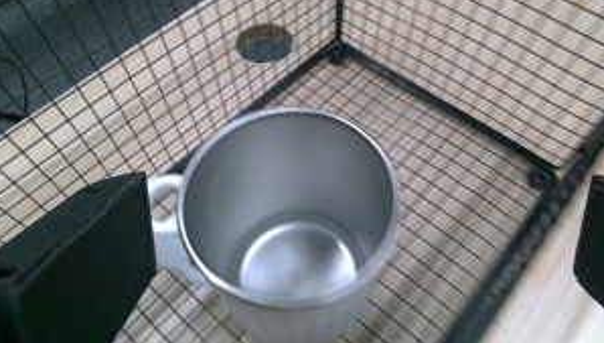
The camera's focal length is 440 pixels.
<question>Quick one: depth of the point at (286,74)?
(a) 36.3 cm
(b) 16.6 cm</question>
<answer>(a)</answer>
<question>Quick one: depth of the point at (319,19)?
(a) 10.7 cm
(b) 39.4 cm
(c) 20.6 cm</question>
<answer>(b)</answer>
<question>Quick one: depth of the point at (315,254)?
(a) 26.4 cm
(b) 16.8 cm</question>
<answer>(a)</answer>
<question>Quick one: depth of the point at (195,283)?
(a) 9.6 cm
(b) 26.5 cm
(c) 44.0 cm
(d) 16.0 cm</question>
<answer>(b)</answer>
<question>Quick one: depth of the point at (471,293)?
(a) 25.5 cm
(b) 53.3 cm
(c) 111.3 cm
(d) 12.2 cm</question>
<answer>(a)</answer>
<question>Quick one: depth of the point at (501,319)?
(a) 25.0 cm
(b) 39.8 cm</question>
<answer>(a)</answer>
